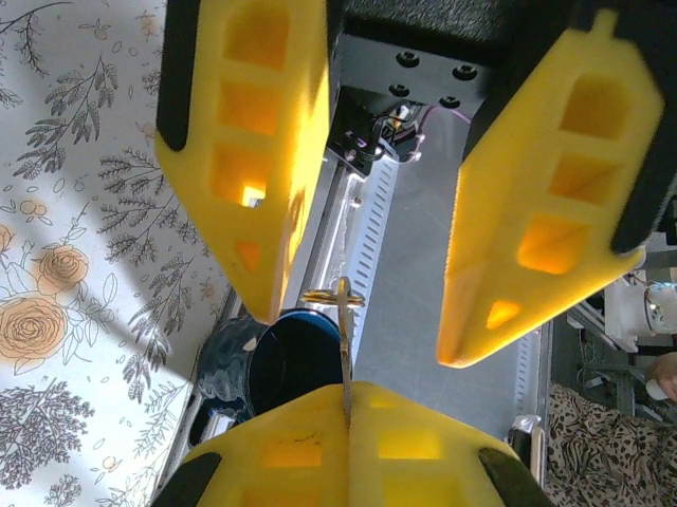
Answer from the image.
**Question:** Who's closer to the camera, pixel (582, 44) or pixel (598, 452)? Return JSON.
**Answer:** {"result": "pixel (582, 44)"}

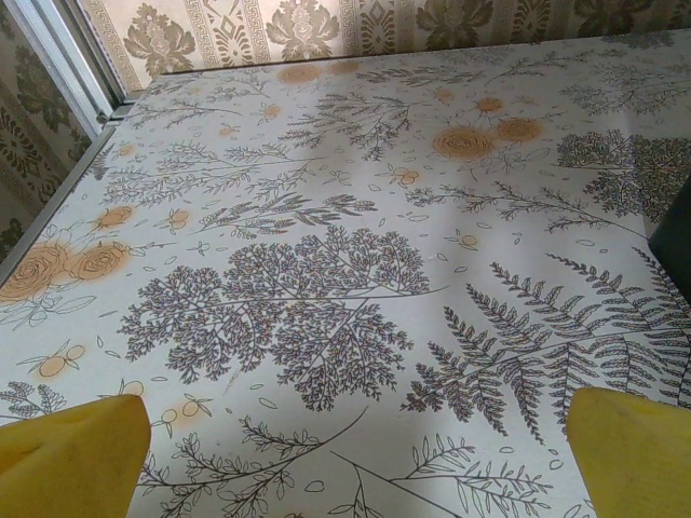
**Question:** Who's closer to the camera, pixel (293, 81) or pixel (631, 162)? Return JSON.
**Answer:** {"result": "pixel (631, 162)"}

